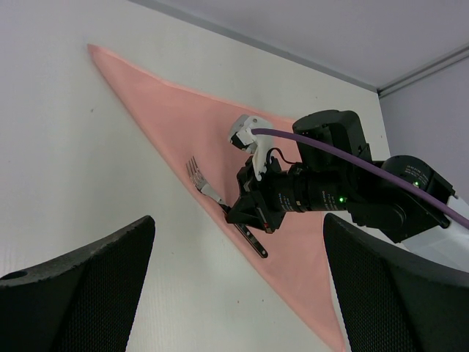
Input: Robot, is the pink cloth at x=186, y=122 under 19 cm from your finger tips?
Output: No
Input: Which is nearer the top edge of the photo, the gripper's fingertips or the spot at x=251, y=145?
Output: The spot at x=251, y=145
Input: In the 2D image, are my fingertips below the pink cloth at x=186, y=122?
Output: Yes
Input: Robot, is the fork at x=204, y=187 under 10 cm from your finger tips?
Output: No
